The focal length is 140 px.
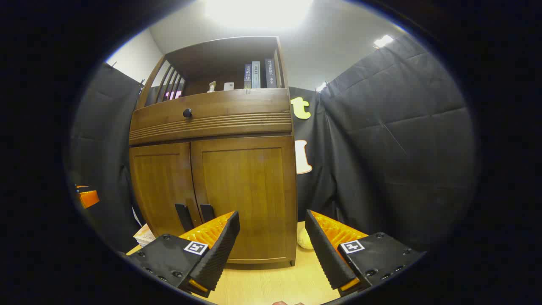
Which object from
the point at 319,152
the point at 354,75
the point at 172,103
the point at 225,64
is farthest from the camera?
the point at 319,152

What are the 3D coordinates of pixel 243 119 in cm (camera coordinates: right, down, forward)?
(-6.6, -9.7, 30.3)

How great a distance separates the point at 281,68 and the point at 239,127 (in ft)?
0.87

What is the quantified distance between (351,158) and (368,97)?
0.48m

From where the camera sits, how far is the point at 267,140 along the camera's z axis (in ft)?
1.02

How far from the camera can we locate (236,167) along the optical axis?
303 millimetres

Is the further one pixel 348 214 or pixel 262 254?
pixel 348 214

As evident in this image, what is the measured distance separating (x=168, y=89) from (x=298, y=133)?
3.091ft

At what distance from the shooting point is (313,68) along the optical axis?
1077mm

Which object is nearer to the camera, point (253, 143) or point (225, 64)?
point (253, 143)

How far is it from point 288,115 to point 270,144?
92 millimetres

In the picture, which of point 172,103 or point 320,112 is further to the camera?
point 320,112

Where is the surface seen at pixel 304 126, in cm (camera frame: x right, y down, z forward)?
(26.4, -27.1, 105.8)

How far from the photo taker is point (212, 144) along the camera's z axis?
0.974 feet

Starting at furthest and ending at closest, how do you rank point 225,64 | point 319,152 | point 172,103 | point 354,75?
point 319,152
point 354,75
point 225,64
point 172,103

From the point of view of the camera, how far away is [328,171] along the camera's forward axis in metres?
1.00

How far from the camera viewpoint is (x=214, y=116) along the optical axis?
0.29 meters

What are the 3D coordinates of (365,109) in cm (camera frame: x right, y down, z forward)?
(56.8, -31.5, 63.3)

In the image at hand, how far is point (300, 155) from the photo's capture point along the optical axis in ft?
3.31

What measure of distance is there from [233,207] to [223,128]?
219 mm

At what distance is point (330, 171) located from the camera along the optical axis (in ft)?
3.23

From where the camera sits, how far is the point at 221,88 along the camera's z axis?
0.58 m

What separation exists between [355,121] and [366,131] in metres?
0.12
